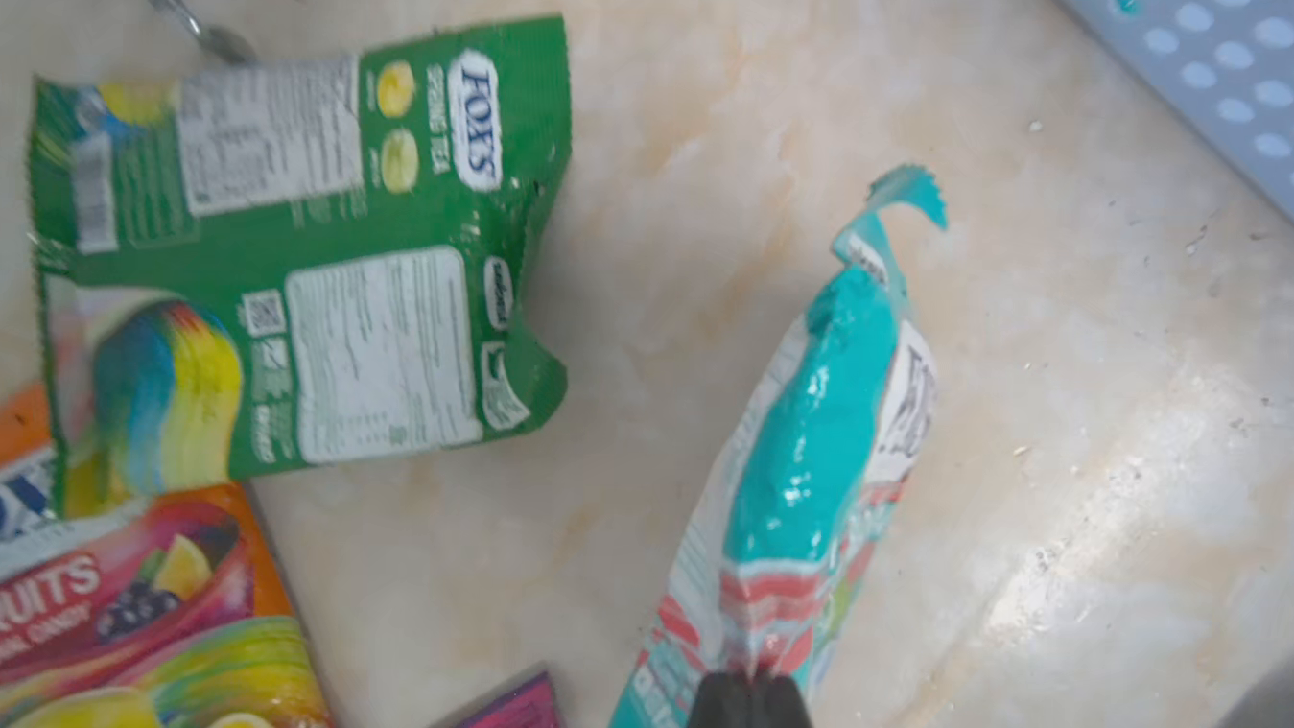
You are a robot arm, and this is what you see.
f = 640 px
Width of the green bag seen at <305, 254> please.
15.7 centimetres
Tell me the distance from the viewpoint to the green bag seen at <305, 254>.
20.2 centimetres
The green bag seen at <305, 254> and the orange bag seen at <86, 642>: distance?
13.2 centimetres
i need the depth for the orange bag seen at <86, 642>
20.1 centimetres
